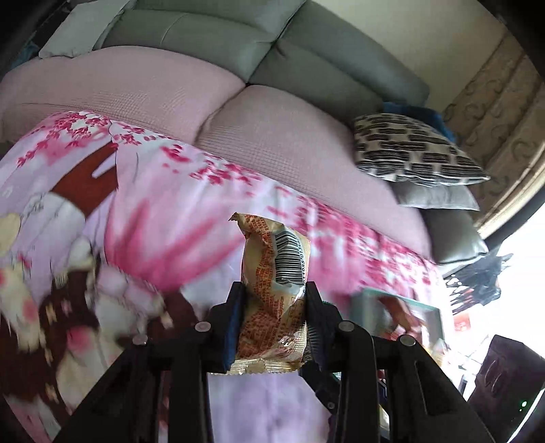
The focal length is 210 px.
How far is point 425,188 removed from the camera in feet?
1.627

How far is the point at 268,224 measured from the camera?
123 mm

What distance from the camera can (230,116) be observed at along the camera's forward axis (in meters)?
0.401

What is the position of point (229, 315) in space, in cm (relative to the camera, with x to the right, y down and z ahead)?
(-1.9, 3.7, 8.9)

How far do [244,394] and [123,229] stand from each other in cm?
19.4

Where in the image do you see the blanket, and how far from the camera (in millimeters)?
[153,222], 192 millimeters

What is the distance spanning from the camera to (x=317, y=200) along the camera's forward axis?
364mm

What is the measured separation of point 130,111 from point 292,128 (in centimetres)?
35.8

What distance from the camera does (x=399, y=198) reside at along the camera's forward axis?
513mm

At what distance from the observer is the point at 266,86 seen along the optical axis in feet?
2.136

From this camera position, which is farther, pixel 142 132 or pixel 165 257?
pixel 142 132

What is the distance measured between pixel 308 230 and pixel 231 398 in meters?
0.234

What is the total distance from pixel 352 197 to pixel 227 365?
1.354ft

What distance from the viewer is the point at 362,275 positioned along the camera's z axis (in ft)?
1.001

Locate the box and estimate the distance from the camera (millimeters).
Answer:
[433, 313], 343 millimeters

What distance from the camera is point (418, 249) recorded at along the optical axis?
49.4 centimetres

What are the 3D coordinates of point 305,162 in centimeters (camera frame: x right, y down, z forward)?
(6.6, -14.4, 39.4)

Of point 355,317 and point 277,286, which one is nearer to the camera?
point 277,286

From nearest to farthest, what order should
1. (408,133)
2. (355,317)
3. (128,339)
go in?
1. (128,339)
2. (355,317)
3. (408,133)
